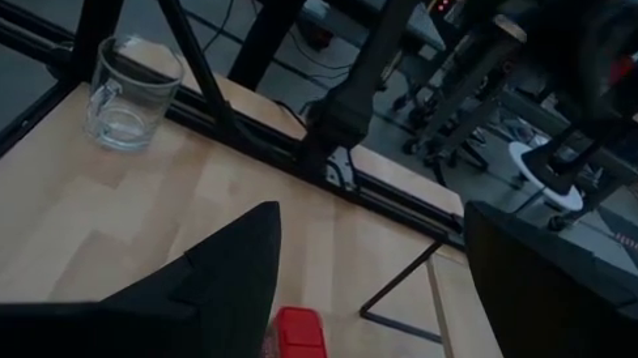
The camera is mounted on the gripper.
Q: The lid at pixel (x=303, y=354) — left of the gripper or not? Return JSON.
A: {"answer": true}
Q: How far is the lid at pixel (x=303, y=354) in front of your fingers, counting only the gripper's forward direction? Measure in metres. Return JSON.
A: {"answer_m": 0.202}
